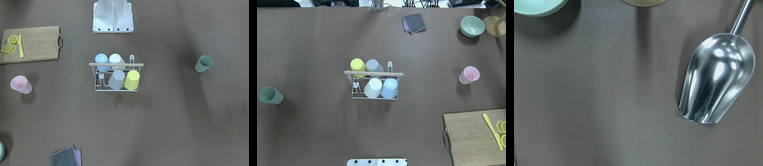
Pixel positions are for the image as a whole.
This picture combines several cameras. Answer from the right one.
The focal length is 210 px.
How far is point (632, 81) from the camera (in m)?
0.364
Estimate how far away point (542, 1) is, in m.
0.357
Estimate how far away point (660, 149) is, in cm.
36.8
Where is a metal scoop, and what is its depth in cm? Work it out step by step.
Position in the image: (715, 80)
Opposite edges: (703, 41), (751, 74)
Span in the image = √((751 - 703)² + (74 - 41)²) = 58 px
Real span ≈ 9.0 cm
Distance from the camera = focal length · real span / span in the image = 210 · 9.0 / 58 = 32.6 cm
